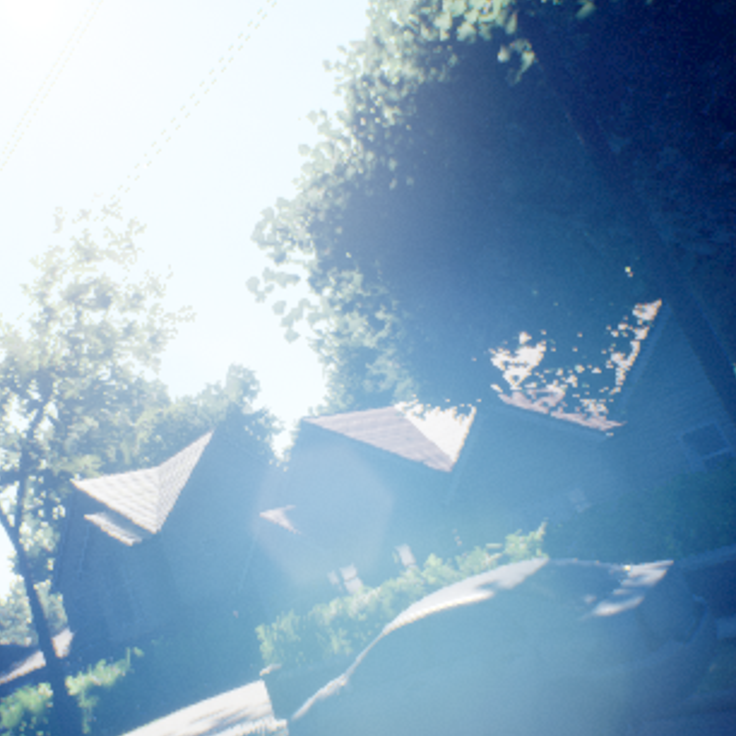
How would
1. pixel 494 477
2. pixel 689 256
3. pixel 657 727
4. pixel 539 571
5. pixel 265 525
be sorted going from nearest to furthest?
pixel 657 727 → pixel 539 571 → pixel 689 256 → pixel 494 477 → pixel 265 525

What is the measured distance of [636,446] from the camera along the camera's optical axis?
21.2m

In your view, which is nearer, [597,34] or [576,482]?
[597,34]

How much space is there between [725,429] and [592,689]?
14.6 metres

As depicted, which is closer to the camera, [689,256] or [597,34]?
[597,34]

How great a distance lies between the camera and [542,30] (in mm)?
8429

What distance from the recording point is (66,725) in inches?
921

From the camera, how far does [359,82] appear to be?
40.3ft

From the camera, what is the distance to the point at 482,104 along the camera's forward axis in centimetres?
1220

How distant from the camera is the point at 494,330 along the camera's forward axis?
1265 centimetres

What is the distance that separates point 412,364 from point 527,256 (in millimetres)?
6253

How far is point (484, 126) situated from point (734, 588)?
6.95 meters

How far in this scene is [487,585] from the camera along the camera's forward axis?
795 centimetres

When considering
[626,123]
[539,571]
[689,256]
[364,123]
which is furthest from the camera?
[364,123]

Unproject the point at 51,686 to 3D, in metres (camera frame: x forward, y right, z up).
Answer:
(23.77, -10.50, -10.56)

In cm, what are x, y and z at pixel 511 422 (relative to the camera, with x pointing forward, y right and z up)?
(2198, 377, -154)

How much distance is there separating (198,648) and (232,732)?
14.0 meters

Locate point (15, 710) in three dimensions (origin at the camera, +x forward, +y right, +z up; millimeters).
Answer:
(22966, -11385, -11069)

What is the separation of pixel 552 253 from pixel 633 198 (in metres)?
3.51

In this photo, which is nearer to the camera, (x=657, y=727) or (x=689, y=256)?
(x=657, y=727)

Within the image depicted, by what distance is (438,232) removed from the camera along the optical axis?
10691 mm

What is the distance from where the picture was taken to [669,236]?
9525 millimetres

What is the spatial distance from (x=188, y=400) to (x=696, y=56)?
71.3 m
